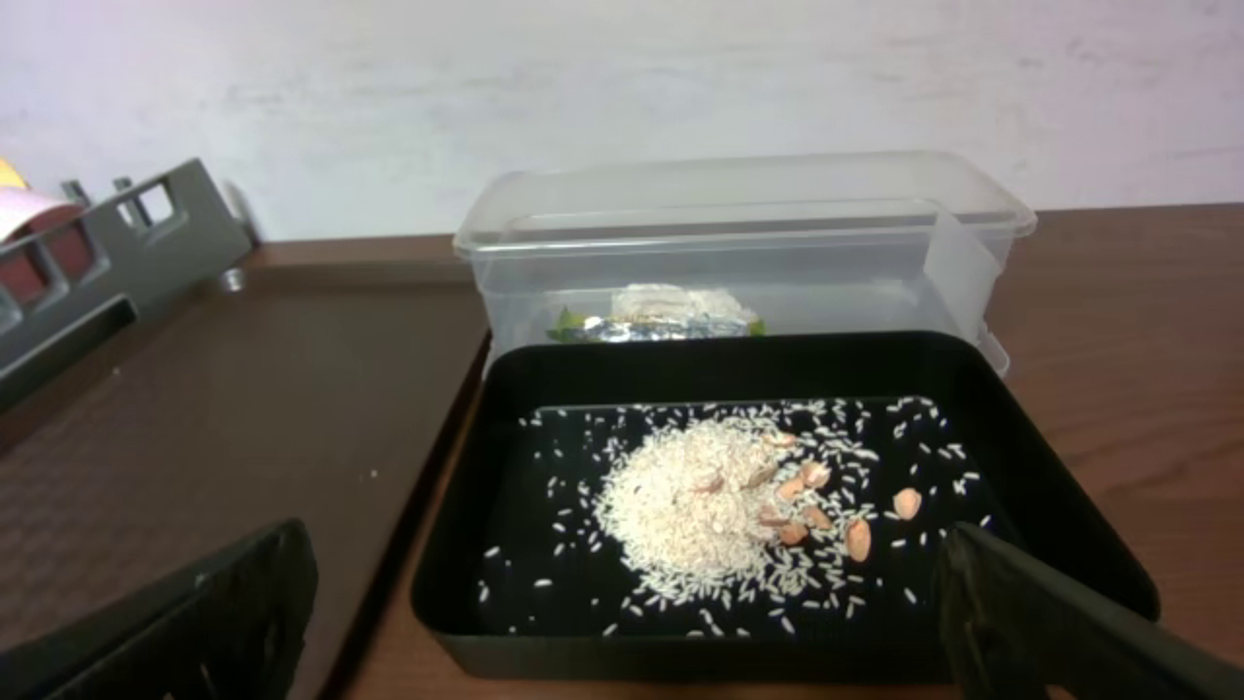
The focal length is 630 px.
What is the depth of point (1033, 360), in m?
0.39
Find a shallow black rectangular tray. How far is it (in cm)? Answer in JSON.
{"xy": [869, 368], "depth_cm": 36.4}
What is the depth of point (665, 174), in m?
0.45
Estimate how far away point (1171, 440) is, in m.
0.33
